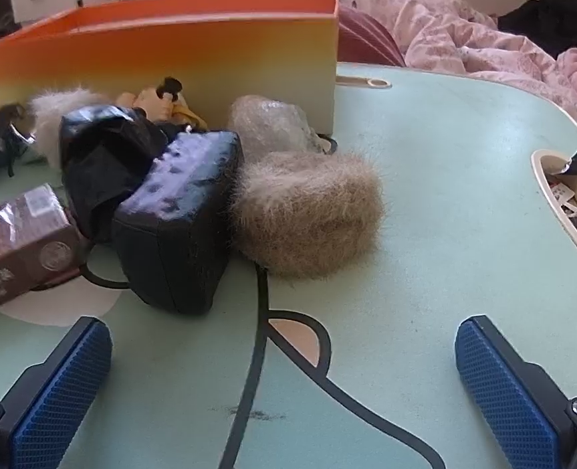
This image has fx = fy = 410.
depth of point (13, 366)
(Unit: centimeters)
11 cm
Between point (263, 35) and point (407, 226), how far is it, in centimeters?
12 cm
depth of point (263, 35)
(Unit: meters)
0.19 m
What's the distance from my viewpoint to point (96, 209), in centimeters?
13 cm
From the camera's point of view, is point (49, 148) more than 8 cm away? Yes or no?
yes
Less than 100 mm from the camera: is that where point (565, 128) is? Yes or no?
no
